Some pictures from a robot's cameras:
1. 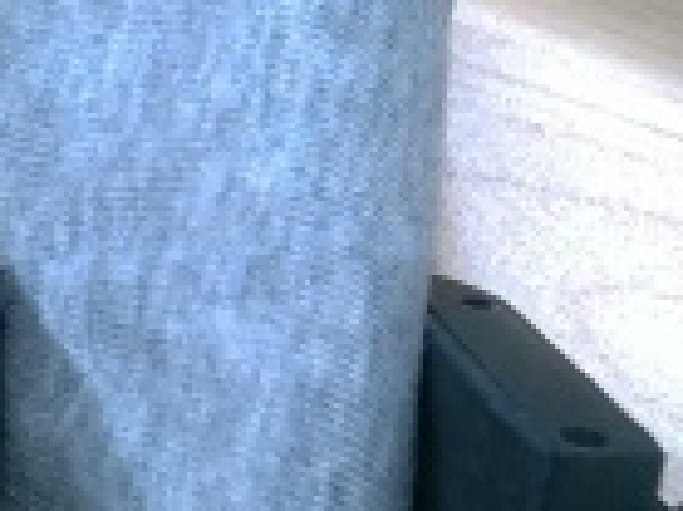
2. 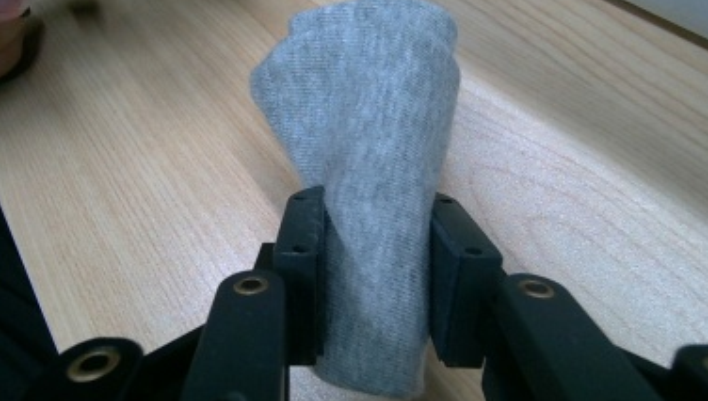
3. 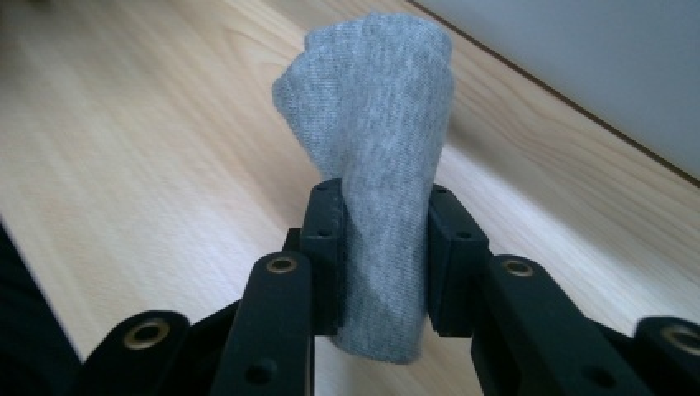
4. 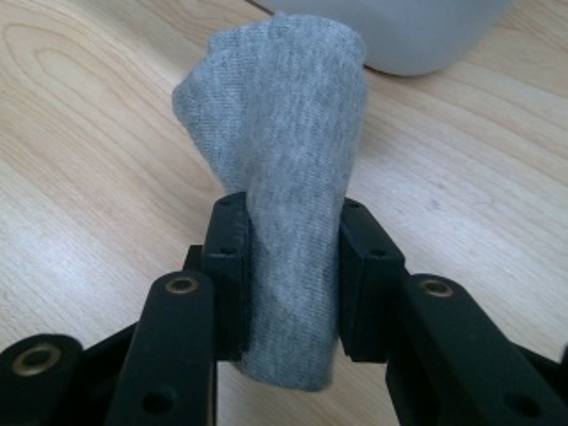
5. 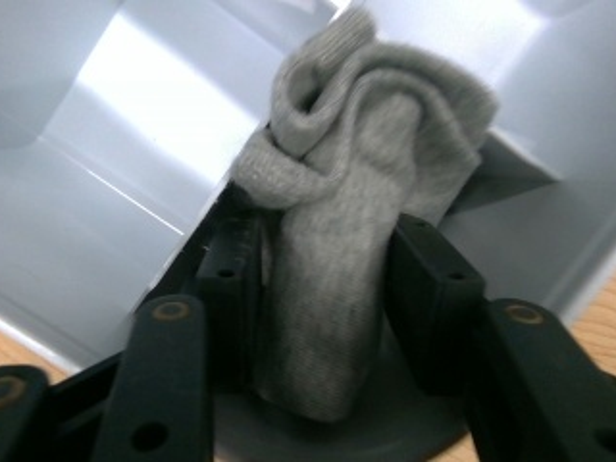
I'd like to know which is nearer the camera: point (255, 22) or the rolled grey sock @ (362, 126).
rolled grey sock @ (362, 126)
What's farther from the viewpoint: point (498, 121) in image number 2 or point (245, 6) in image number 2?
point (245, 6) in image number 2
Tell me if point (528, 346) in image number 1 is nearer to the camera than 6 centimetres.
no
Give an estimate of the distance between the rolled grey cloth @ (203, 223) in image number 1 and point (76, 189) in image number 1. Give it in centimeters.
1.2
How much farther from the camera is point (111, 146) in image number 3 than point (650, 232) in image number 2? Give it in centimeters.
6.3
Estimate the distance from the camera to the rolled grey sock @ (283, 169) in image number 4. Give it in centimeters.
8.1
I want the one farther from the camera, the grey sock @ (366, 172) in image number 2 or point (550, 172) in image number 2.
point (550, 172) in image number 2
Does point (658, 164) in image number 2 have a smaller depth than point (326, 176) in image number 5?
no
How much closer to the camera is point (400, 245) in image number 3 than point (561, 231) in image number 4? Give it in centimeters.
7.3
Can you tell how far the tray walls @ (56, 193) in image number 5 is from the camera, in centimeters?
11.8
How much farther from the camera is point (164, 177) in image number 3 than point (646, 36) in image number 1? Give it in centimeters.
3.1
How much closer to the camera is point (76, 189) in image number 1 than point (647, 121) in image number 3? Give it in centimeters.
3.6
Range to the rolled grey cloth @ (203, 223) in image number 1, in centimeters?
8.3
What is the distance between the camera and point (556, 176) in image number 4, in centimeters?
15.7
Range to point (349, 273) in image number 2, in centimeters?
7.7
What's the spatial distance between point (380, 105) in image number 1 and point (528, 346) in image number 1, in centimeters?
2.2
